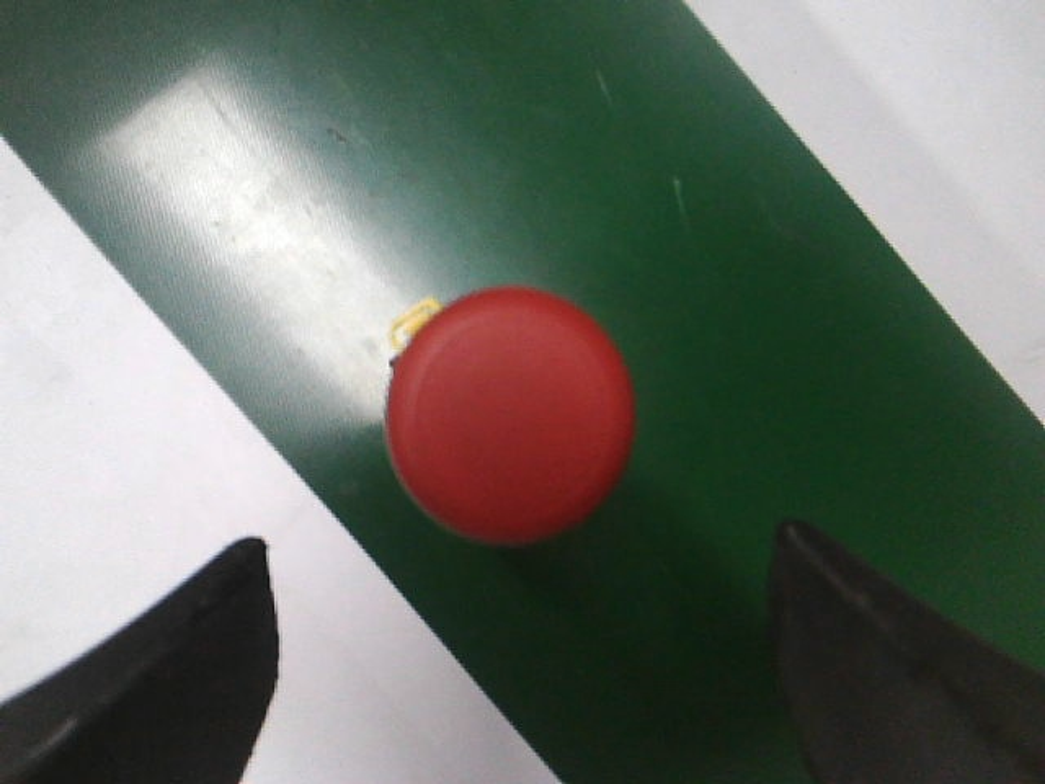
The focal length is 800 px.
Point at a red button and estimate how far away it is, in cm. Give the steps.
Pixel: (510, 392)
Endpoints: (420, 505), (599, 326)
Apparent size = √((599 − 420)² + (505 − 326)²) = 253 px
Physical size ≈ 3.5 cm
Distance = focal length × physical size / apparent size = 800 × 3.5 / 253 = 11.1 cm
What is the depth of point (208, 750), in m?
0.091
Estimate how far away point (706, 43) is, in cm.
20.3
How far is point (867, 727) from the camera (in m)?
0.087
